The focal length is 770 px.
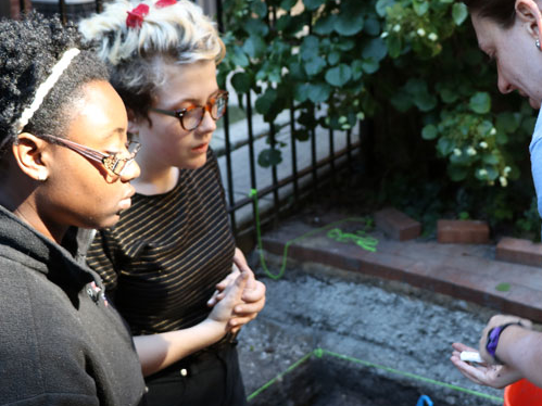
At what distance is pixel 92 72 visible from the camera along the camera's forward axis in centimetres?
146

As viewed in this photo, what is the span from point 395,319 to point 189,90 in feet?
6.35

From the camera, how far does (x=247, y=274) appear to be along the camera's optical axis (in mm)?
2132

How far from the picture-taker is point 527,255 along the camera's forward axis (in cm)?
364

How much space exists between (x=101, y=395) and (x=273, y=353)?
6.66 feet

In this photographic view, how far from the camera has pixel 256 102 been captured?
3.83 meters

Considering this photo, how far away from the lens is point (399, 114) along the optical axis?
434cm

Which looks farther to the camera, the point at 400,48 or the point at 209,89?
the point at 400,48

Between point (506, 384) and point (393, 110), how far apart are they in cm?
277

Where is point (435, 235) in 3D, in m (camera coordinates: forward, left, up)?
(4.02, -0.86, -0.17)

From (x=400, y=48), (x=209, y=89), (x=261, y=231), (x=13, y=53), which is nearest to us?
(x=13, y=53)

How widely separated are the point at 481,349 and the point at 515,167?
2069mm

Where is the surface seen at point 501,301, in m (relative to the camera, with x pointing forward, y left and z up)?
(3.40, -1.03, -0.44)

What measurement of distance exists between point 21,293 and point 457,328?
8.29ft

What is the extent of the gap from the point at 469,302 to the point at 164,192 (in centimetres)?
194

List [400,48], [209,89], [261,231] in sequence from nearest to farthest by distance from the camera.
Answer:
1. [209,89]
2. [400,48]
3. [261,231]

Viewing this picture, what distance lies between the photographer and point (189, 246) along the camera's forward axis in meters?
2.11

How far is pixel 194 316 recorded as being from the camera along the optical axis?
7.17ft

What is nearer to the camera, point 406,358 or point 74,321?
point 74,321

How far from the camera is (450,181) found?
4291 millimetres

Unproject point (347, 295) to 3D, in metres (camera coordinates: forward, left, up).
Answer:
(3.80, -0.38, -0.46)

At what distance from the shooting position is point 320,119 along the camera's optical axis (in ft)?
13.1
